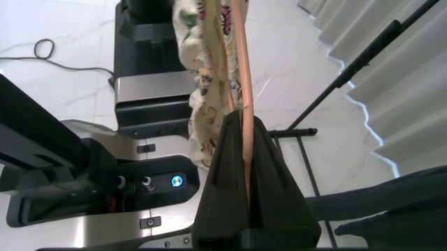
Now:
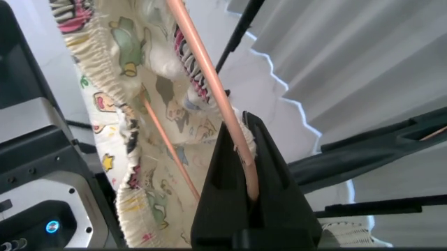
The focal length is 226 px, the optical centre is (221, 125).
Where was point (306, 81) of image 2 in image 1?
[410, 141]
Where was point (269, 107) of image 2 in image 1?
[357, 159]
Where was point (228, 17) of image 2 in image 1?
[328, 61]
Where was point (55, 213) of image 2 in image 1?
[183, 170]
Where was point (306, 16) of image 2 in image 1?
[424, 70]
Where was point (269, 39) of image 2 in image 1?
[371, 89]
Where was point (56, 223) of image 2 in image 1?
[180, 179]
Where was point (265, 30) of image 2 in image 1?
[367, 79]
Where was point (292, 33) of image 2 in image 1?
[402, 86]
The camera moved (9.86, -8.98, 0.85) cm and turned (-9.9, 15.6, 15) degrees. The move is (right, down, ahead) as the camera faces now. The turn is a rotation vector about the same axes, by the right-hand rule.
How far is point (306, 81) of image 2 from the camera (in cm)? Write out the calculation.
Same point in image 1: (410, 141)
Lens distortion: too large to triangulate
Depth by eye ≈ 140.8 cm
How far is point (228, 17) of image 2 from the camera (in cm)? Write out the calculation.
Same point in image 1: (328, 61)
Lens distortion: small
Corrected for the turn = (328, 61) rotated by (9.9, -15.6, -15) degrees = (241, 5)
Parallax in x = 241 - 228 = 13 px
Pixels from centre = 241 - 221 = 20 px
Depth = (focal length * move right - pixels from centre * move ahead) / parallax = (226 * 9.86 - 20 * 0.85) / 13 = (2228.36 - 17) / 13 = 2211.36 / 13 = 170.1 cm
